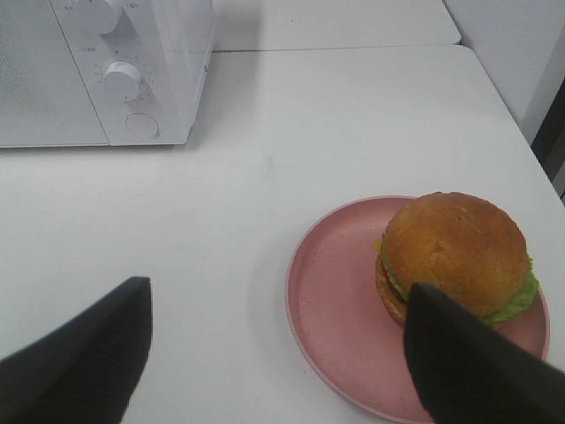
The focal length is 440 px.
* **sensor-to-burger @ <455, 256> distance:** 292 mm
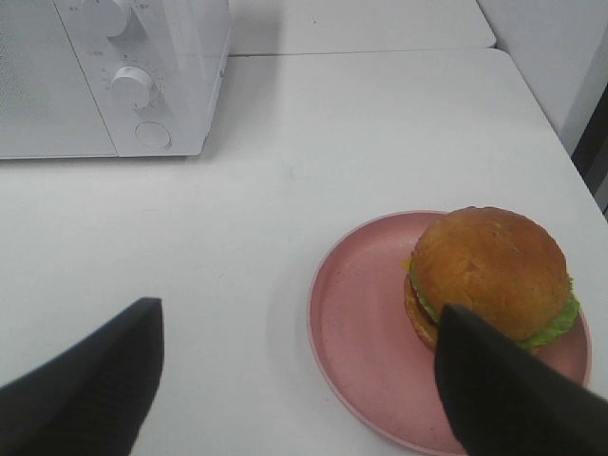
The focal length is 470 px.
* **sensor-to-burger @ <489, 275> distance:** 292 mm
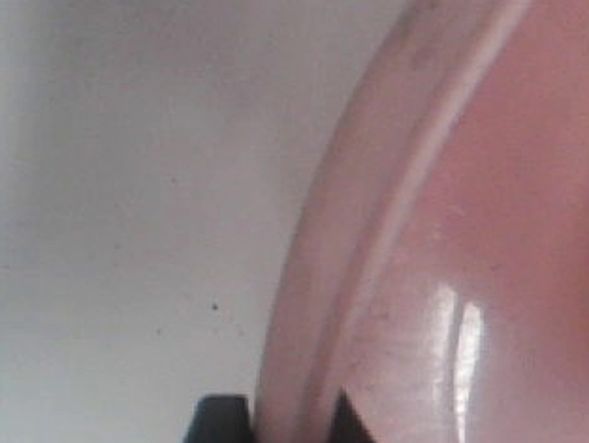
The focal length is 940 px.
* **sensor-to-pink plate @ <533, 268> distance:** 133 mm
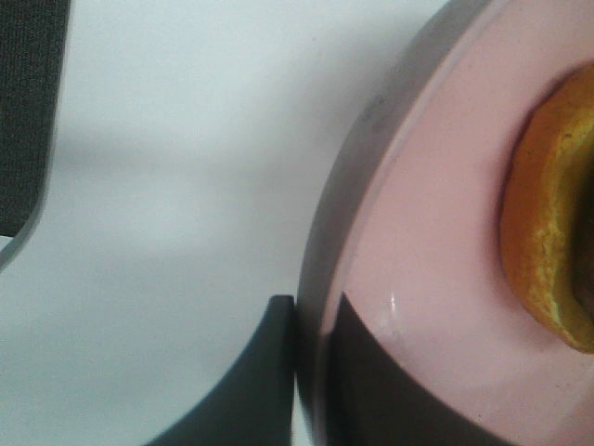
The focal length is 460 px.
* **sensor-to-plate @ <436, 232> distance:** 131 mm
